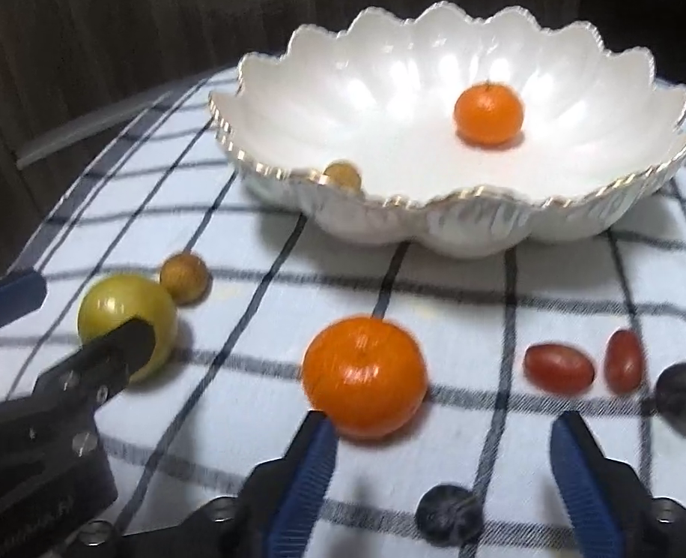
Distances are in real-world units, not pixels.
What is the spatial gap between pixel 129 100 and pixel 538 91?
1.979 feet

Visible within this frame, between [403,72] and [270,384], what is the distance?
276mm

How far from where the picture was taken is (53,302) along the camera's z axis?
0.820 feet

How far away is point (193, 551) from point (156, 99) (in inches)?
28.19

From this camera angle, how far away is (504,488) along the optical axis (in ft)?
0.465

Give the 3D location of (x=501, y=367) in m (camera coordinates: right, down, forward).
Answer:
(0.064, 0.036, 0.178)

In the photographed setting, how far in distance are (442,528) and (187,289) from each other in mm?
162

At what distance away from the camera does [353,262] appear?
0.236 m

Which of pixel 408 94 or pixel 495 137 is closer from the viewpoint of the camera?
pixel 495 137

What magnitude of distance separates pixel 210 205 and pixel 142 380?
0.129 m

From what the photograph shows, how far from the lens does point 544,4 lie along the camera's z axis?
64.8 centimetres

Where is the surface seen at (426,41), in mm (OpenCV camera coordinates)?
(61, -199, 346)

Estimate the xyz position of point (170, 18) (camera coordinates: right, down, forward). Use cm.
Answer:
(-27.1, -37.3, 56.6)

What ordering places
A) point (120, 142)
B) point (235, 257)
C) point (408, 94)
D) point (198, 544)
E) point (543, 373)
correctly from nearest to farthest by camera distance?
point (198, 544) → point (543, 373) → point (235, 257) → point (408, 94) → point (120, 142)

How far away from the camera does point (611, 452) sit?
14.1 centimetres

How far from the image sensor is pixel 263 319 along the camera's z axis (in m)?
0.218

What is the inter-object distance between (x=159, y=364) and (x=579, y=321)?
0.622 ft

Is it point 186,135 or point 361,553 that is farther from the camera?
point 186,135

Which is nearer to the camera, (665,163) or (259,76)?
(665,163)

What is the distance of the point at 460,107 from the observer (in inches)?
10.93

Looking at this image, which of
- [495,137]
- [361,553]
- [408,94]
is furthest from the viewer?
[408,94]

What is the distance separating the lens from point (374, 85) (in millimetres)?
347

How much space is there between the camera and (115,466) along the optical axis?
17.0 centimetres
